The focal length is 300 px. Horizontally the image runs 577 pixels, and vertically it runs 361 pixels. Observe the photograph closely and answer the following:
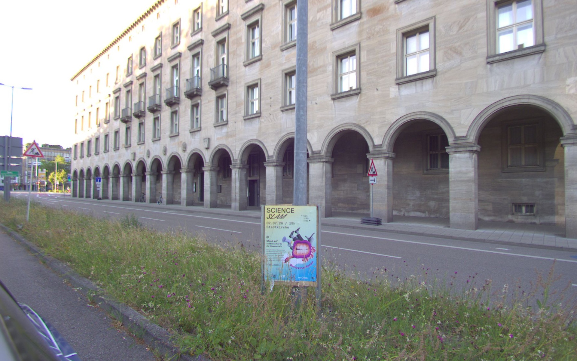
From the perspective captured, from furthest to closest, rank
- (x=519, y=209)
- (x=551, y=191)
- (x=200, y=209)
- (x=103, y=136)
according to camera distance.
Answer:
(x=103, y=136) → (x=200, y=209) → (x=519, y=209) → (x=551, y=191)

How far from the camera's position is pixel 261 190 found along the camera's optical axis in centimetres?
2504

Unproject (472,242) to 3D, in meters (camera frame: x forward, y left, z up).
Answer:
(10.13, -6.37, -2.07)

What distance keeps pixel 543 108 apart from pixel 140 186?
34.9 metres

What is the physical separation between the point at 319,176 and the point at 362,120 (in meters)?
3.79

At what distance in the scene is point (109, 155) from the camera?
39534 mm

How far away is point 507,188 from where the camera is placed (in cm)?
1407

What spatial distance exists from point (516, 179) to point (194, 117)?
75.7 ft

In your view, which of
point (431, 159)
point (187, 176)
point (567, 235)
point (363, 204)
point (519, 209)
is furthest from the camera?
point (187, 176)

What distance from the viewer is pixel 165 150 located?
95.7 ft

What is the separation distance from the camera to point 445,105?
12762 millimetres

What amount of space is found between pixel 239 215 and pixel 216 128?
8.08 m

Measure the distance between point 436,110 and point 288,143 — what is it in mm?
8965

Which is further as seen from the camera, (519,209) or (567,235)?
(519,209)

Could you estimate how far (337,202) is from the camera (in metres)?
20.2

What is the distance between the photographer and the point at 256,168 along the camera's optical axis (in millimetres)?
25900

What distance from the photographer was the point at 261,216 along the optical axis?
18.5m

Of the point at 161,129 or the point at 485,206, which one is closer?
the point at 485,206

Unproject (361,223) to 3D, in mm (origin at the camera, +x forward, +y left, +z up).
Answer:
(14239, -3691, -2048)

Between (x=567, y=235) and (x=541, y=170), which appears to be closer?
(x=567, y=235)

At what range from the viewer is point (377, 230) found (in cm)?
1281

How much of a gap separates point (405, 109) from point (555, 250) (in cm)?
759

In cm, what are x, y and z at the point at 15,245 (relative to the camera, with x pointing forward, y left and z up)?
(755, 677, -161)
